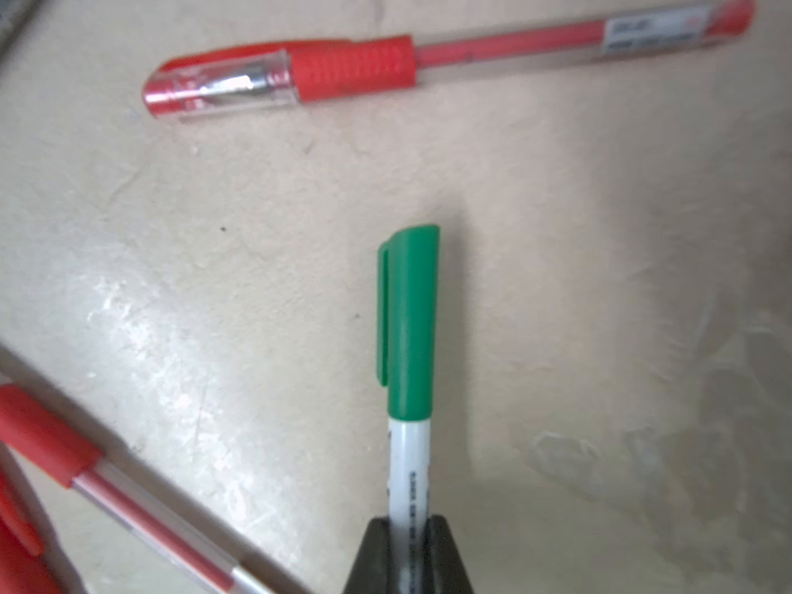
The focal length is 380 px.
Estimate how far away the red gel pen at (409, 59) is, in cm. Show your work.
Actual size ≈ 15.6 cm
Endpoints: (143, 88), (750, 23)
Size in pixels = √((750 − 143)² + (88 − 23)²) = 610 px
Depth = focal length × actual size / size in pixels = 380 × 15.6 / 610 = 9.7 cm
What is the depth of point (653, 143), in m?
0.10
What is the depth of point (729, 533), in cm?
11.3
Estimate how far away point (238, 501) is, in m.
0.11
